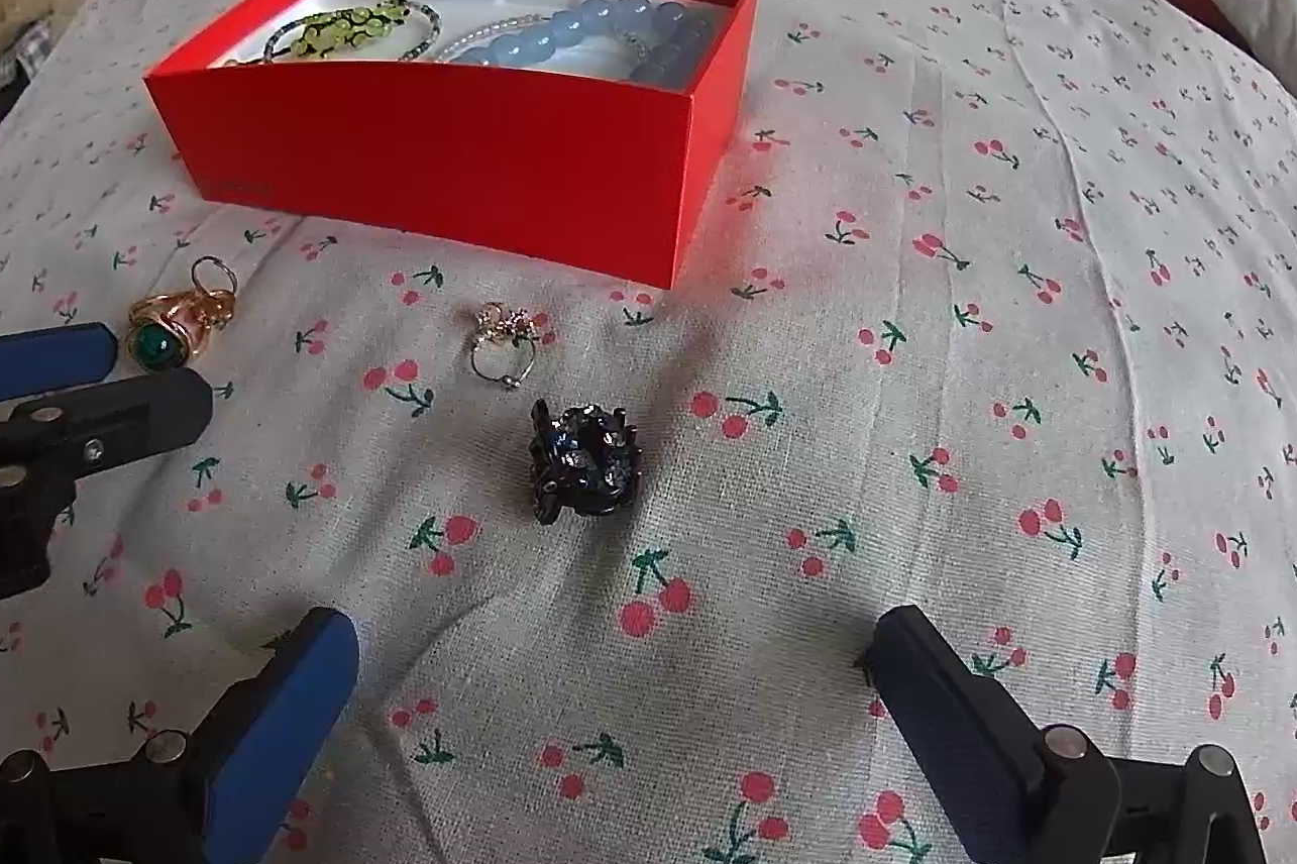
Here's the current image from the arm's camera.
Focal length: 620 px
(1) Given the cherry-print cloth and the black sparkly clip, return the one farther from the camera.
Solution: the cherry-print cloth
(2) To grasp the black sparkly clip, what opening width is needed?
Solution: 20 mm
